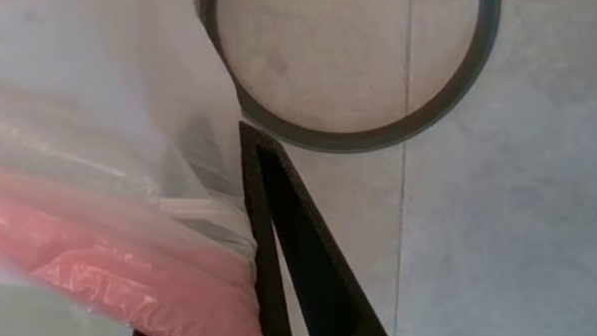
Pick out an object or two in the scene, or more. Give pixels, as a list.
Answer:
- grey hoop [350,5]

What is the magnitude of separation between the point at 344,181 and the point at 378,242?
0.257 feet

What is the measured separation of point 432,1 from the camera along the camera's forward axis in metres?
0.595

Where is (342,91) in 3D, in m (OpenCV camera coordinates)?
(0.038, -0.073, 0.629)

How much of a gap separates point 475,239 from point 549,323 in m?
0.127

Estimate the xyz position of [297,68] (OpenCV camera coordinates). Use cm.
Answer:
(-0.4, -9.4, 62.1)

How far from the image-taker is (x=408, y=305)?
72.1cm

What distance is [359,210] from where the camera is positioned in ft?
2.223

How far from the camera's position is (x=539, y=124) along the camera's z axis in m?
0.638

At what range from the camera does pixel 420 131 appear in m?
0.628

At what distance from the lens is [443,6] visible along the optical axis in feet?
1.958

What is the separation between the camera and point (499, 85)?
2.046 ft

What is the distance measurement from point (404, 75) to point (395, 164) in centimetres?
8.8

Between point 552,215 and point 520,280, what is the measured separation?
7.7 centimetres

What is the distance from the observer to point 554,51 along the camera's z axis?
61.1 centimetres
